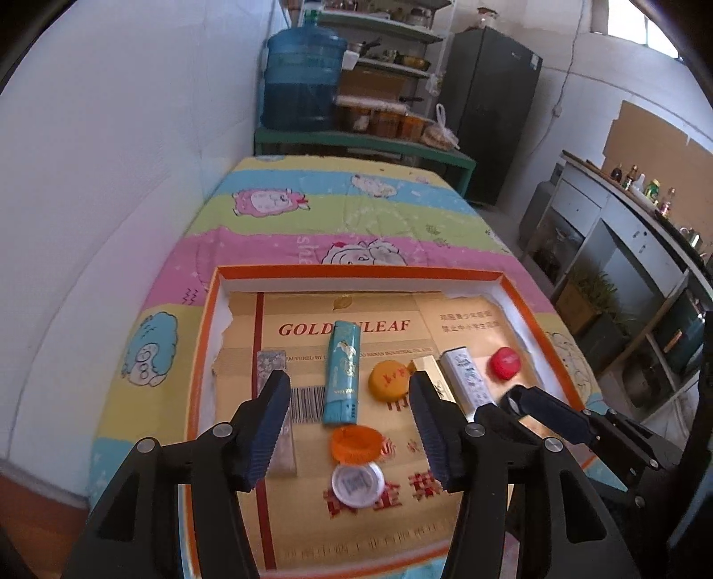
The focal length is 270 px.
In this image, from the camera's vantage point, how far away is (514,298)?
10.37 inches

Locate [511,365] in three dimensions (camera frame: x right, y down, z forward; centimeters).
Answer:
(14.3, 5.4, 21.2)

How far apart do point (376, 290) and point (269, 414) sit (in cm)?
19.0

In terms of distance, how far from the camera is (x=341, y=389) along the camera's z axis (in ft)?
0.573

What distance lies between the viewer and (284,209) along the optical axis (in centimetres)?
37.1

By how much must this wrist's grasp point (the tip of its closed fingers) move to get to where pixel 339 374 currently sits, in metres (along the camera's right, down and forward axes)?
(-0.007, 0.012, 0.052)

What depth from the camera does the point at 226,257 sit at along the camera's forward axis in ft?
0.898

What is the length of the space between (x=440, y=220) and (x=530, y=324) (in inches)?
9.84

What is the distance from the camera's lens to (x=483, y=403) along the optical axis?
0.597 ft

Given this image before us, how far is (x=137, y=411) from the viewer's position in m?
0.144

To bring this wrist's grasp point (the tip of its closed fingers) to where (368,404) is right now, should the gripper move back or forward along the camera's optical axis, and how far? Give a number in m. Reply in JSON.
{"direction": "forward", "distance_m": 0.053}

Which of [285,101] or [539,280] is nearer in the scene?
[285,101]

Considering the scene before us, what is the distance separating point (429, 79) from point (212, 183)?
1.848 meters

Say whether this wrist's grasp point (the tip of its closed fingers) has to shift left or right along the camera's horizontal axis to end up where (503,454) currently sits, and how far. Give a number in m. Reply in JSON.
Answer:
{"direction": "right", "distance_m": 0.044}

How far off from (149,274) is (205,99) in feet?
0.981

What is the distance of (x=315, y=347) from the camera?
21.2cm

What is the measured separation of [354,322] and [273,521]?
169 mm

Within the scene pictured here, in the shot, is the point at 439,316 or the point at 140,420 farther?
the point at 439,316

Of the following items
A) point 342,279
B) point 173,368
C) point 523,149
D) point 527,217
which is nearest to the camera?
point 173,368

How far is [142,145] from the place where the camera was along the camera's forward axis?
17.7 centimetres

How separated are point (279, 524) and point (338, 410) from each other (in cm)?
8.4

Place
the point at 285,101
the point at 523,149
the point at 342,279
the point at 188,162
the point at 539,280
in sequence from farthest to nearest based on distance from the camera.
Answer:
the point at 523,149
the point at 539,280
the point at 285,101
the point at 188,162
the point at 342,279

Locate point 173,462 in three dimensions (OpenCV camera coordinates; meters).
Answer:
(-0.054, 0.048, 0.061)

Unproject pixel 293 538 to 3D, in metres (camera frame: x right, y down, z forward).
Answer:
(-0.033, 0.134, 0.114)

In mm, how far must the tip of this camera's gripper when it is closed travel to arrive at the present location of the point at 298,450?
69

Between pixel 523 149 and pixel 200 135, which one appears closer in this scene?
pixel 200 135

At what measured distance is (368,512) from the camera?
13.2cm
